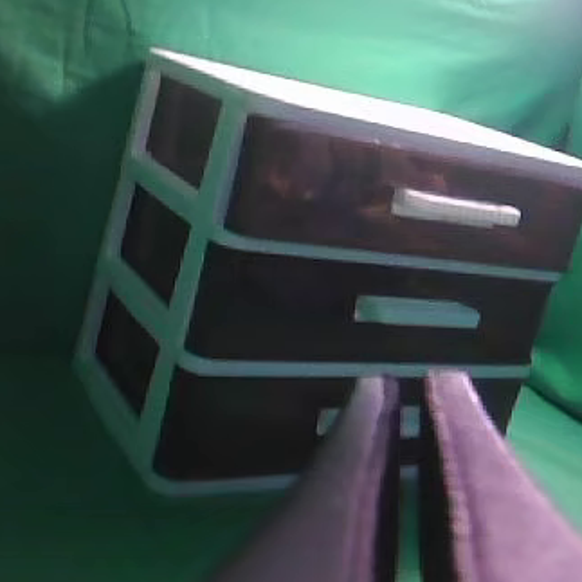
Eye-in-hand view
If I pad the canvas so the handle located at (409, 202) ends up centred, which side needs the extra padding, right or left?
right
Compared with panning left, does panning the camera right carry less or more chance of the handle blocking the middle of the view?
more
